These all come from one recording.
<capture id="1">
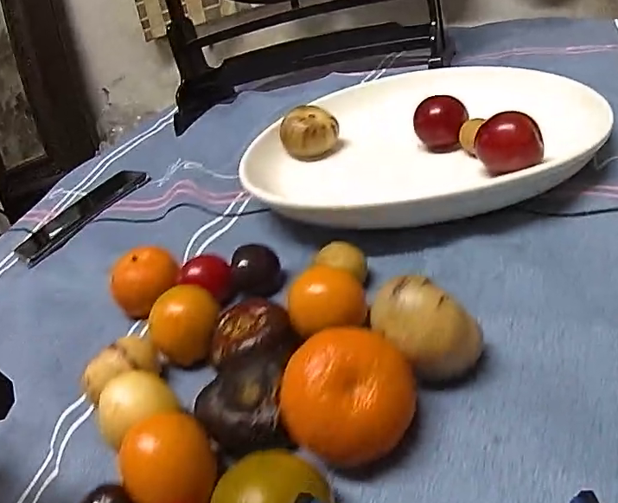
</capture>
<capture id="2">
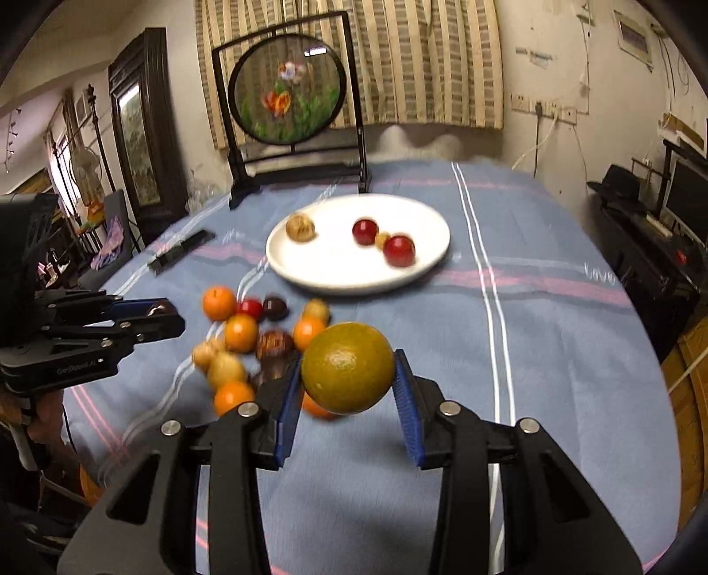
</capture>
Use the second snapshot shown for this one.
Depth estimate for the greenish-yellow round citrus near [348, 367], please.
About 9.5 centimeters.
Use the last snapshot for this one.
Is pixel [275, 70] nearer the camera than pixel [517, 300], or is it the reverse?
Pixel [517, 300].
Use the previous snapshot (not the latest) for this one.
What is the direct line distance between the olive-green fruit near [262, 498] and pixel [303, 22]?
About 136.9 centimeters.
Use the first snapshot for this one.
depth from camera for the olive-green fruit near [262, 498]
About 13.8 centimeters.
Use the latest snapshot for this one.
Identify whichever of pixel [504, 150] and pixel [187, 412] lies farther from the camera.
Pixel [504, 150].
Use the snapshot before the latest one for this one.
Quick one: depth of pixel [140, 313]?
About 31.0 centimeters.
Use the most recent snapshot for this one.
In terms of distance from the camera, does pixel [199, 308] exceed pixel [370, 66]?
Nope.
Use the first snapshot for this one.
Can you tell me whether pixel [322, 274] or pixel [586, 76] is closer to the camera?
Pixel [322, 274].
